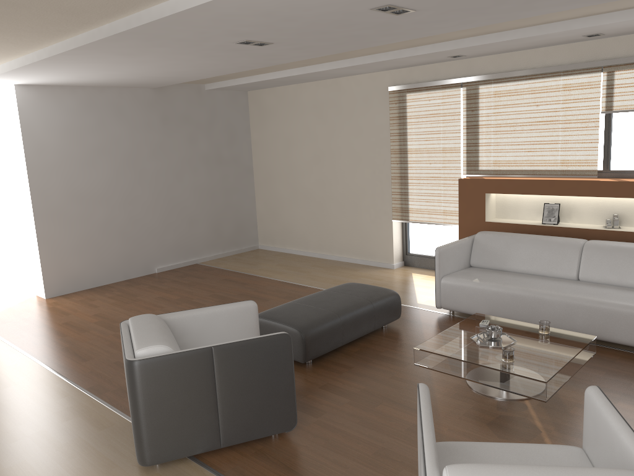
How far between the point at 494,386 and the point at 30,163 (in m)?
5.62

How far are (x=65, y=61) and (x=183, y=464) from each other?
11.8 feet

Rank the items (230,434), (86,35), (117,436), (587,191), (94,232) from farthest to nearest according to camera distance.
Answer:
(94,232) > (587,191) > (86,35) > (117,436) > (230,434)

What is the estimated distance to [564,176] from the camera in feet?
18.1

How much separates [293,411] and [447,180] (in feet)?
13.1

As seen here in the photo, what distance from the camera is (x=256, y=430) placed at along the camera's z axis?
3165 millimetres

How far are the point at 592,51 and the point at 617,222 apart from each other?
1.64m

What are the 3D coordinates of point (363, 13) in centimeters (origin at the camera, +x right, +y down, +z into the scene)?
(30, -143, 351)

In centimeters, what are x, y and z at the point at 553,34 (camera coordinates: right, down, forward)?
(204, -175, 472)

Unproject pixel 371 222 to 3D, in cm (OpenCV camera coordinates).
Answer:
(73, -20, 734)

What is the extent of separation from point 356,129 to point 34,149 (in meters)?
3.93

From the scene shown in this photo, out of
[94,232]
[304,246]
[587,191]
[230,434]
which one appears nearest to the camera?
[230,434]

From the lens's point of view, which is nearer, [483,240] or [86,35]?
[86,35]

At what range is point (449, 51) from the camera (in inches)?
214

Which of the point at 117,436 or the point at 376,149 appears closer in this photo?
the point at 117,436

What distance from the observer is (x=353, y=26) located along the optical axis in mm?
3911

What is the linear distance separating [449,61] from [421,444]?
508 cm

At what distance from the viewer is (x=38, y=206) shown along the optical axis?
21.3 ft

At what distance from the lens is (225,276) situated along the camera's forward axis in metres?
7.27

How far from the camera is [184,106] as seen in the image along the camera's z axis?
780cm

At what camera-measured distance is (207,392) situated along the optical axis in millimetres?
3018

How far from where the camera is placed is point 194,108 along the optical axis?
7921 millimetres

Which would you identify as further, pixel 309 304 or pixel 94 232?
pixel 94 232
